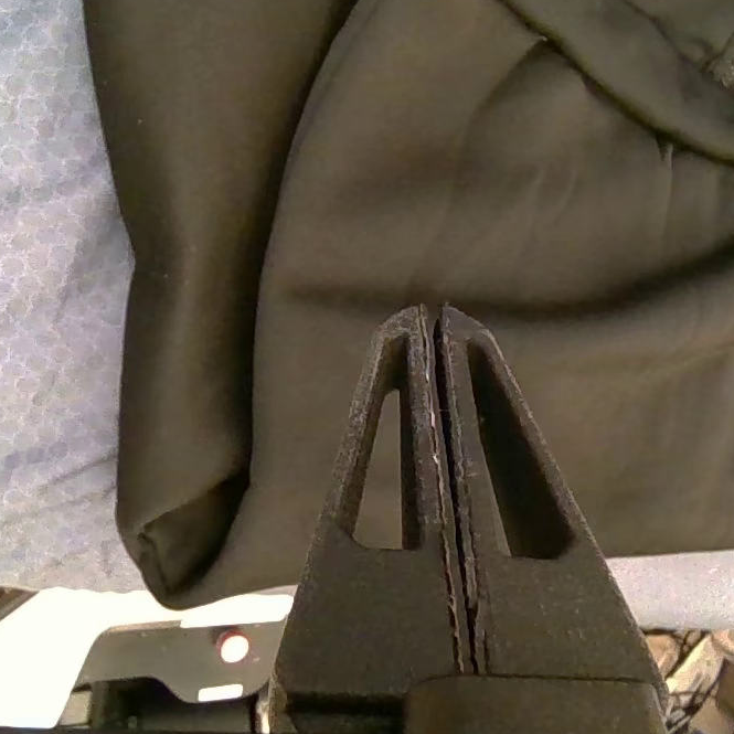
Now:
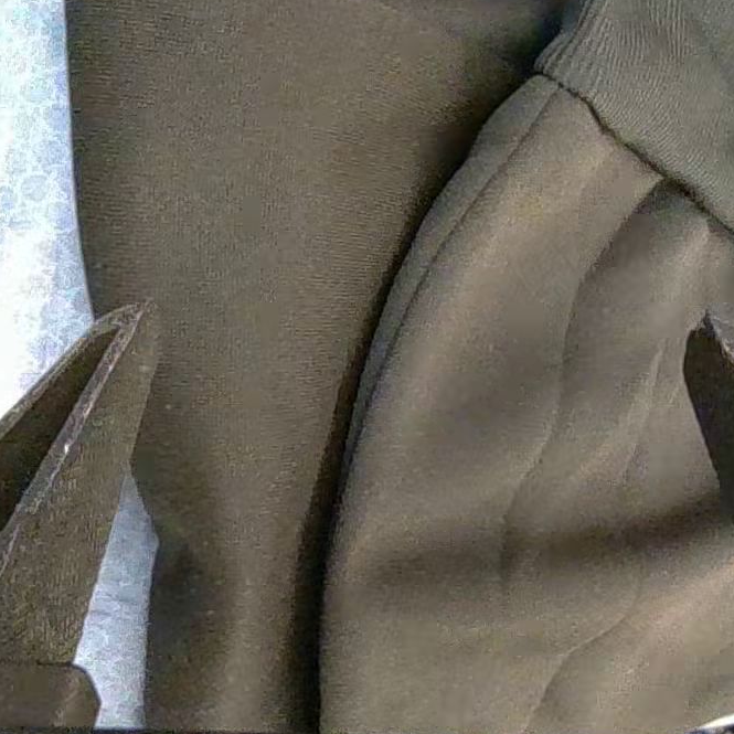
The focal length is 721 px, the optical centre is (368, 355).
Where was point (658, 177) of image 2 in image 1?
[536, 36]
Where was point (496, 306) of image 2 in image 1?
[398, 112]
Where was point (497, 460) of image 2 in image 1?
[400, 229]
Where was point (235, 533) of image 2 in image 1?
[186, 219]
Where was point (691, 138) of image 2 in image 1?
[555, 0]
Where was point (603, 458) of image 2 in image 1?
[494, 248]
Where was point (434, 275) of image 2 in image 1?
[343, 71]
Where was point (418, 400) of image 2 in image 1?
[333, 165]
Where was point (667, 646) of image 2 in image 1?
[572, 445]
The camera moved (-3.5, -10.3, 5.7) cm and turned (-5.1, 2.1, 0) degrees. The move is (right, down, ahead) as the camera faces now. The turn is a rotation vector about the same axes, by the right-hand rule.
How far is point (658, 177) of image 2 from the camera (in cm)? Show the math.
Match in image 1: (536, 36)
Lens distortion: small
With the camera's turn undone = (536, 36) rotated by (5.1, -2.1, 0) degrees = (515, -41)
Shift in y = -41 - 177 = -218 px
Pixels from centre = -41 - 355 = -396 px
Depth = (focal length * move down - pixels from centre * move ahead) / shift = (721 * (-10.3) - (-396) * 5.7) / (-218) = (-7426.3 - (-2257.2)) / (-218) = -5169.1 / (-218) = 23.7 cm
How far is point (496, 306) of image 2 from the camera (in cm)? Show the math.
Match in image 1: (398, 112)
Lens distortion: small
With the camera's turn undone = (398, 112) rotated by (5.1, -2.1, 0) degrees = (372, 38)
Shift in y = 38 - 306 = -268 px
Pixels from centre = 38 - 355 = -317 px
Depth = (focal length * move down - pixels from centre * move ahead) / shift = (721 * (-10.3) - (-317) * 5.7) / (-268) = (-7426.3 - (-1806.9)) / (-268) = -5619.4 / (-268) = 21.0 cm
